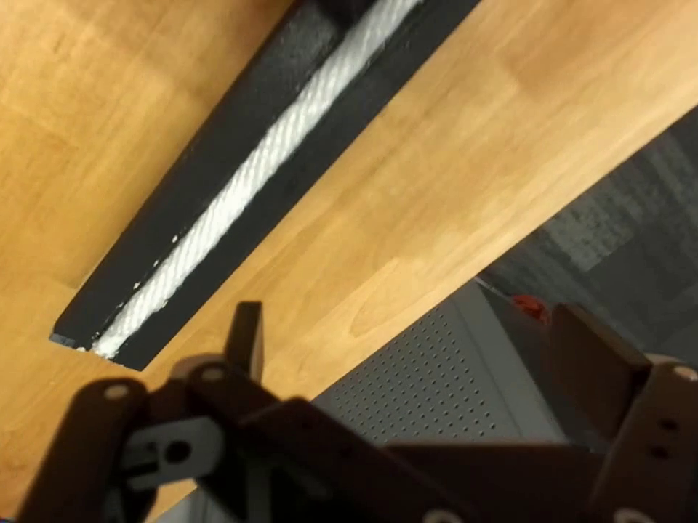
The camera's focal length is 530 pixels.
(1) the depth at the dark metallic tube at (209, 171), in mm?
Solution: Approximately 287 millimeters.
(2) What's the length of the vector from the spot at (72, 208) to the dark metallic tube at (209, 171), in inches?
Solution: Approximately 5 inches.
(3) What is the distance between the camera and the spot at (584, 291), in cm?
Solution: Approximately 155 centimeters.
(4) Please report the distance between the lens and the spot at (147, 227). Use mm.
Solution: Approximately 303 millimeters.
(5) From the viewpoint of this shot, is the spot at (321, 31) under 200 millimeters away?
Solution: No.
